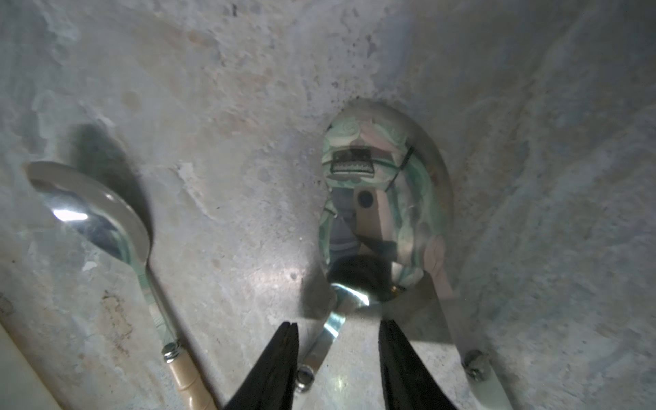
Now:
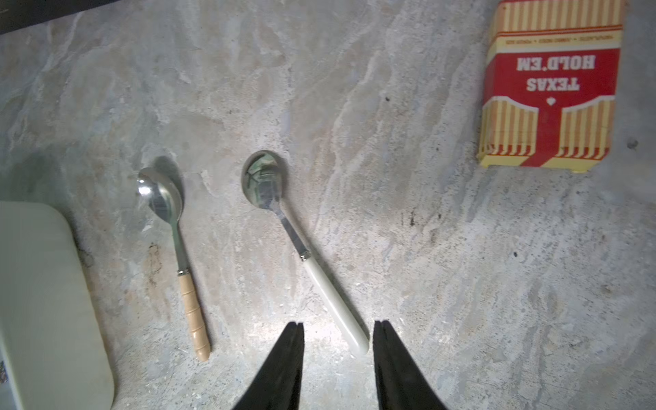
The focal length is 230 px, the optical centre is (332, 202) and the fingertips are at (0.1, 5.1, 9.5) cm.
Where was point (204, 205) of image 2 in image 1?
[196, 236]
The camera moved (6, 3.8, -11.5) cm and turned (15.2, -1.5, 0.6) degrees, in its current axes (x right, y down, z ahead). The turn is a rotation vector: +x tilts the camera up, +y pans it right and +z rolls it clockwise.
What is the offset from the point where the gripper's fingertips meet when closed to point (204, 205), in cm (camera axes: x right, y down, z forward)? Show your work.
Same point in image 1: (196, 236)
Lens distortion: small
With the camera's turn undone = (196, 236) rotated by (-15.2, 1.5, -0.6) degrees = (194, 303)
Disparity in y = 303 - 205 = 98 px
Pixels from centre = 303 - 202 = 101 px
Depth = (focal length * move down - pixels from centre * move ahead) / disparity = (230 * 3.8 - 101 * (-11.5)) / 98 = (874 - (-1161.5)) / 98 = 2035.5 / 98 = 20.8 cm
Right of the camera = (x - centre x) * depth / focal length = (204 - 332) * 20.8 / 230 = -11.6 cm
Down from the camera = (y - centre y) * depth / focal length = (205 - 202) * 20.8 / 230 = 0.3 cm
Offset = (right, down, depth) - fingertips = (-11.6, 0.3, 20.8) - (0.1, 5.1, 9.5) = (-11.7, -4.8, 11.3) cm
Would closing now pinch that exact spot? no
